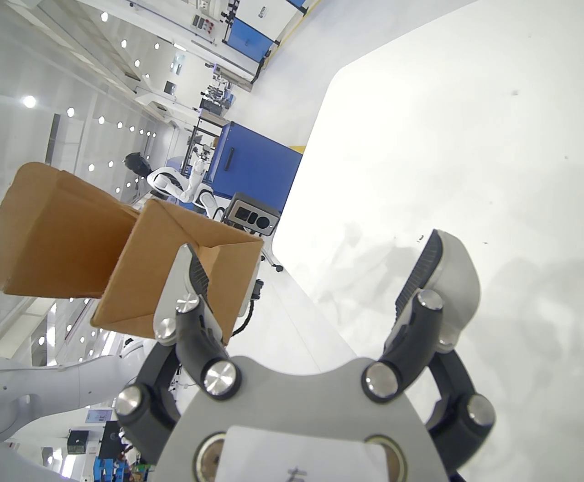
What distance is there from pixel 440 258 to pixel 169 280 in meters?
0.11

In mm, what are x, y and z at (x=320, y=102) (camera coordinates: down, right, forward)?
(-1357, 201, 2227)

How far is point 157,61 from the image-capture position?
5.14 m

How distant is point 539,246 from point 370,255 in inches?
7.98

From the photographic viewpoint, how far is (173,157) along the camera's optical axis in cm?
547.0

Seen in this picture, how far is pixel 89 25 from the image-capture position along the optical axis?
3.69 metres

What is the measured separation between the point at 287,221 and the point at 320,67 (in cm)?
259.8

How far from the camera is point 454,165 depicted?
294 millimetres

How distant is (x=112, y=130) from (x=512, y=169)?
746.3cm

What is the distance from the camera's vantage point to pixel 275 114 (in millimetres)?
3382

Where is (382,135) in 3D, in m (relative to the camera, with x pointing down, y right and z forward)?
(-0.190, 0.157, 0.422)

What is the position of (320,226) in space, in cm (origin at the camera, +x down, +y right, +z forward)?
(-1.8, 4.9, 50.9)

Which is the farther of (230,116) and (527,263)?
(230,116)

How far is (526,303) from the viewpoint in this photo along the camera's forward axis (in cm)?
20.2

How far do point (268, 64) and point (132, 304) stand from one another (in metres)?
6.09

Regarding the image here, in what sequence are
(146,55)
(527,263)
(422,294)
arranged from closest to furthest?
1. (422,294)
2. (527,263)
3. (146,55)

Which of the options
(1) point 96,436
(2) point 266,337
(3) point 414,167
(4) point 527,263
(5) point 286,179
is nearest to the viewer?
(4) point 527,263

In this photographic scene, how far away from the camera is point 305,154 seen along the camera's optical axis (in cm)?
67.7

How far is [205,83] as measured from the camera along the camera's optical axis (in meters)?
5.51

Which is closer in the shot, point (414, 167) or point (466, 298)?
point (466, 298)

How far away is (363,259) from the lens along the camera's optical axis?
381mm

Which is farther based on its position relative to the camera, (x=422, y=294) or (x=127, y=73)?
(x=127, y=73)

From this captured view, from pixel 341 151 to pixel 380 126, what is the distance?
109mm
